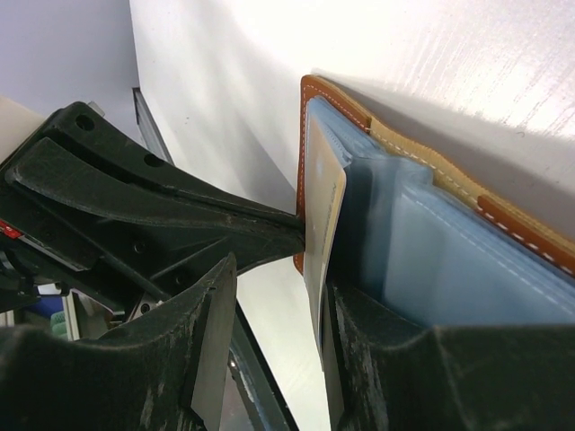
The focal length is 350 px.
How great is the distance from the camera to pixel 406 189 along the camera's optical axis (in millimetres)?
93

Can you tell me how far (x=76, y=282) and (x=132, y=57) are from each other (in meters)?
0.515

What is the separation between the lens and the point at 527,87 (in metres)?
0.077

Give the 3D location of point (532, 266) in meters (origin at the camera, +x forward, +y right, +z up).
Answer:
(0.071, 0.049, -0.010)

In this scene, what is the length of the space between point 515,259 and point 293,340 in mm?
186

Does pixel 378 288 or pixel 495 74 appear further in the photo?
pixel 378 288

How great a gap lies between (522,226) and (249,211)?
0.112m

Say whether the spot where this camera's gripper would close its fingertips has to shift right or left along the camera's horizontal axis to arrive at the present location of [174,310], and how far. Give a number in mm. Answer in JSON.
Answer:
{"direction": "left", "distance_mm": 23}

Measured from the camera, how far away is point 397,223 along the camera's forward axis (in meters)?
0.097

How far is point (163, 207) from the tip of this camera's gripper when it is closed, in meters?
0.054

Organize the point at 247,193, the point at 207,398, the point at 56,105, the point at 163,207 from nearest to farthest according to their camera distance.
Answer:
the point at 207,398
the point at 163,207
the point at 247,193
the point at 56,105

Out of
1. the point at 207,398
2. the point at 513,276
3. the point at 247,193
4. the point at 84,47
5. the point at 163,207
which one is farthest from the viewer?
the point at 84,47

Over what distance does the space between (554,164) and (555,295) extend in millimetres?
29

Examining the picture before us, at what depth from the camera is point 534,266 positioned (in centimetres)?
7.1

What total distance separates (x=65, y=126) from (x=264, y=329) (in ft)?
0.675

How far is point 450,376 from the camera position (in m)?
0.035

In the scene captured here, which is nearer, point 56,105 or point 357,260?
point 357,260

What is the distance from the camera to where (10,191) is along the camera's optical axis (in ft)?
0.439

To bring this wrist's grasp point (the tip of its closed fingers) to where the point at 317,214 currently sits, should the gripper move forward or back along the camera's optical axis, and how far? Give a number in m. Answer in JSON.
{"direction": "back", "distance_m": 0.019}

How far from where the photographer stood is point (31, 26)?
0.472 metres

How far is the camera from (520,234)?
3.01 inches

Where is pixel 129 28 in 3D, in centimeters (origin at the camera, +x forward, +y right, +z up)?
(52.8, -24.2, 28.6)

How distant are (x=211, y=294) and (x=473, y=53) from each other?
0.095 metres

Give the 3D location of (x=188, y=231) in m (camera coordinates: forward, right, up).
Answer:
(0.162, -0.047, -0.006)

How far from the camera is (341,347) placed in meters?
0.086

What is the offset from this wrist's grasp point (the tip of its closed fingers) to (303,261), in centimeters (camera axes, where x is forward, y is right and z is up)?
(3.9, 1.3, -0.4)

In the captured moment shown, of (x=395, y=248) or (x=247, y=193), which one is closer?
(x=395, y=248)
